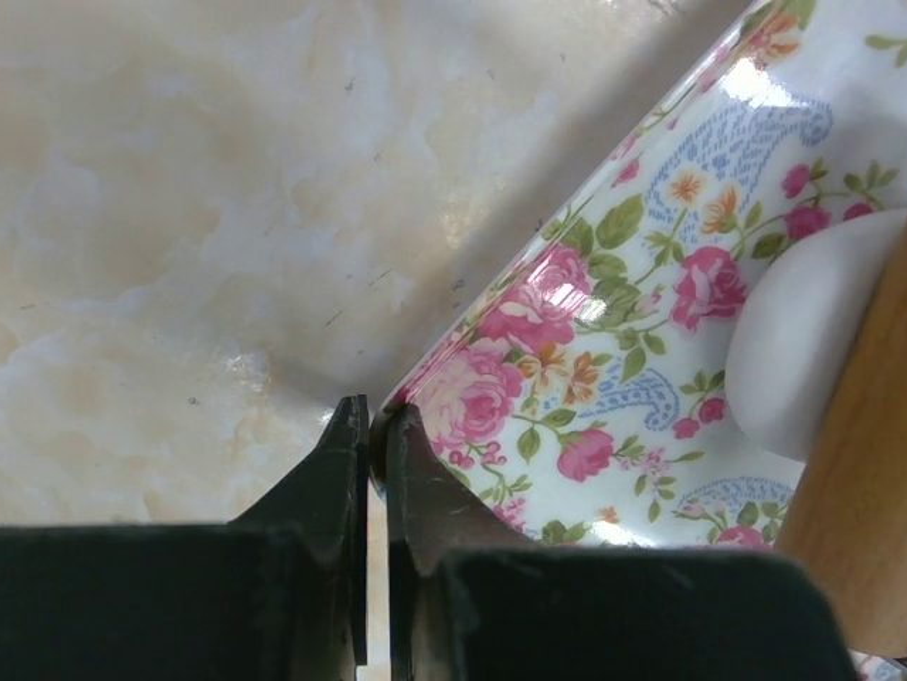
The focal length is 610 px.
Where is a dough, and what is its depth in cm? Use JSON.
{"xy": [795, 341], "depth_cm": 13.3}
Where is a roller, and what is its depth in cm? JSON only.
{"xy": [885, 410], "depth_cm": 11.8}
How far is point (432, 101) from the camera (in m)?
0.13
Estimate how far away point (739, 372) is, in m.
0.14
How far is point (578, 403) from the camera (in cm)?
15.4
